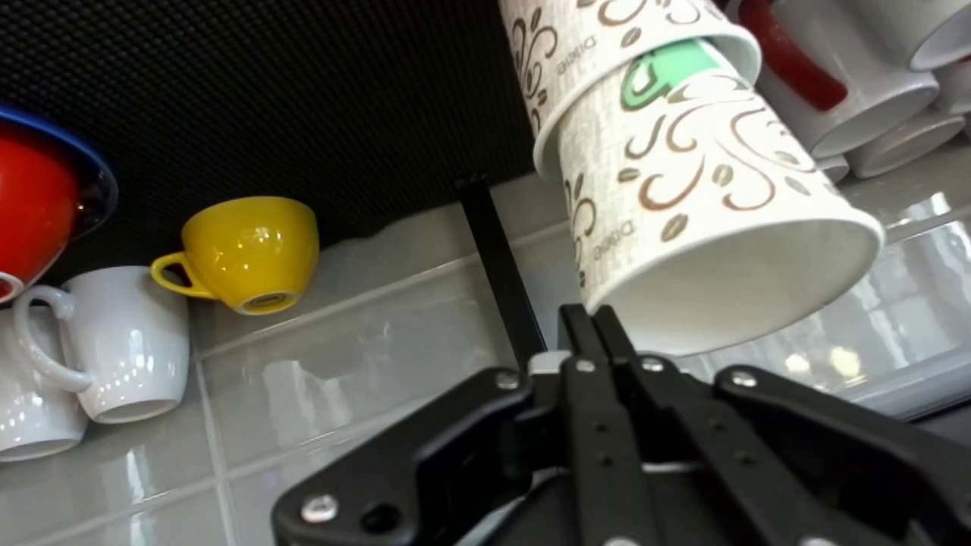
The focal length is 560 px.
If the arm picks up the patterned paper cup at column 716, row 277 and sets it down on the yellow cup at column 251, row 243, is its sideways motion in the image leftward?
yes
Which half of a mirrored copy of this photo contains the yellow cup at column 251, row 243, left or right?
right
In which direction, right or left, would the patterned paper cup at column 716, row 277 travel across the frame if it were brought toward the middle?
left
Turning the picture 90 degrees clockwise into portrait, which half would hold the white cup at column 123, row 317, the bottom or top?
top
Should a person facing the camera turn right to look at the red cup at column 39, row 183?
yes
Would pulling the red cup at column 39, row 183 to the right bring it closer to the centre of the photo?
yes
